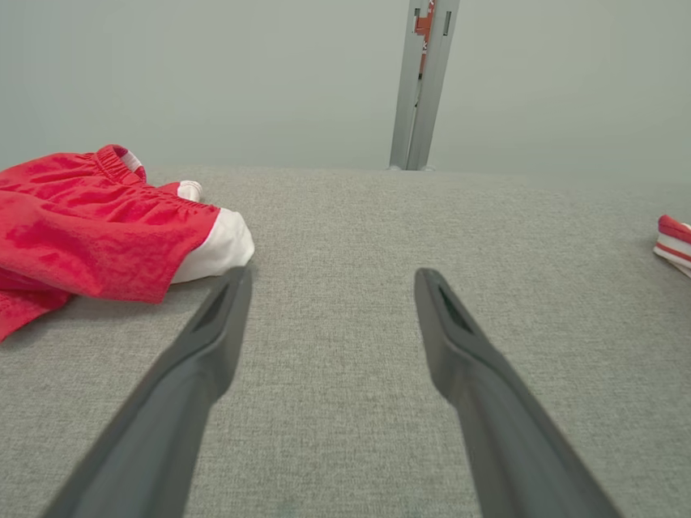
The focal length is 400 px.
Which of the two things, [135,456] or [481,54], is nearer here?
[135,456]

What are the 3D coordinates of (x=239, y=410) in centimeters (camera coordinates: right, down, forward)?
(-5.1, 7.2, 18.5)

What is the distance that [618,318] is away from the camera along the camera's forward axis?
0.249 meters

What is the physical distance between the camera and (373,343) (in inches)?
8.71

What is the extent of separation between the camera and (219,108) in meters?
0.663

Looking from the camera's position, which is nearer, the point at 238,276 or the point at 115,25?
the point at 238,276

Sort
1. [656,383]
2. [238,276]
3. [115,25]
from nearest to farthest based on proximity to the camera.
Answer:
[238,276] → [656,383] → [115,25]

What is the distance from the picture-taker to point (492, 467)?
0.062m

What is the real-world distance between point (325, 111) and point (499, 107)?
308 millimetres

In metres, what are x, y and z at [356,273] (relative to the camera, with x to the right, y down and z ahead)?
(0.007, 0.010, 0.267)

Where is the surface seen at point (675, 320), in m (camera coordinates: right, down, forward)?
(0.204, 0.038, 0.251)

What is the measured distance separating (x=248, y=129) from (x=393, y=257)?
0.508 meters

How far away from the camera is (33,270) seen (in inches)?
7.63

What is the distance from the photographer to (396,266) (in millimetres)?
275

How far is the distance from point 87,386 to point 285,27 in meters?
0.596

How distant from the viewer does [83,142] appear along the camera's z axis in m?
0.666

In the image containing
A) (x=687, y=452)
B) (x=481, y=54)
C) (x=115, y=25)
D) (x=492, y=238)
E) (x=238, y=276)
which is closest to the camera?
(x=238, y=276)

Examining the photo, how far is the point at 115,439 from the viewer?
60 mm

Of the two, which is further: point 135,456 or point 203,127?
point 203,127

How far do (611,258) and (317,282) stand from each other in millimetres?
219

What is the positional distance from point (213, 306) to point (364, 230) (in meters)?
0.228

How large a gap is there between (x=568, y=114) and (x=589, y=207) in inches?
17.86

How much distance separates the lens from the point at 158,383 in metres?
0.069
